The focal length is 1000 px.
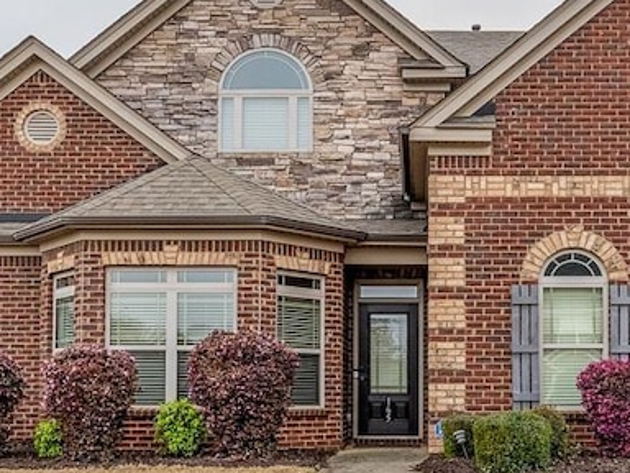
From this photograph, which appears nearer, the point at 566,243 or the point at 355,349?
the point at 566,243

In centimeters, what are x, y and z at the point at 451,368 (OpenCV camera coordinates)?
(172, 165, 1236)

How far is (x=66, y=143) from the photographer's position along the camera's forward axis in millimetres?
15585

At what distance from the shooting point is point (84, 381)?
12.2 meters

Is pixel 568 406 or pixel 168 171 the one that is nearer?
pixel 568 406

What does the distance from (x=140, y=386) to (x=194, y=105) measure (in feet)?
16.9

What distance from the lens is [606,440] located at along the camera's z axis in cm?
1148

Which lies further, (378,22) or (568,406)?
(378,22)

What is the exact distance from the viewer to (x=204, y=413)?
12.2 metres

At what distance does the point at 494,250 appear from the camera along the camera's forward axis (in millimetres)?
12451

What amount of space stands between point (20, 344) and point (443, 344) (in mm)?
6466

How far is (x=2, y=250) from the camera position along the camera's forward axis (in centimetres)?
1527

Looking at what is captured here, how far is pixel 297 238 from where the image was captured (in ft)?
44.8

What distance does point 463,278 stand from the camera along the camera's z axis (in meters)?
12.4

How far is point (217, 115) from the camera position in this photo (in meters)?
16.5

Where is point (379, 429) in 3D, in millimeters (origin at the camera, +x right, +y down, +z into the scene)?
(997, 2929, 15140)

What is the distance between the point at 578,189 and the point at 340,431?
470 cm

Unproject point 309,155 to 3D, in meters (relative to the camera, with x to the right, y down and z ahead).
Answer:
(-0.07, -1.29, 16.17)

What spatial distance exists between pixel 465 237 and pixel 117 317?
4.65m

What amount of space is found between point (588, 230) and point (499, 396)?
235cm

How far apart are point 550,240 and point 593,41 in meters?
2.60
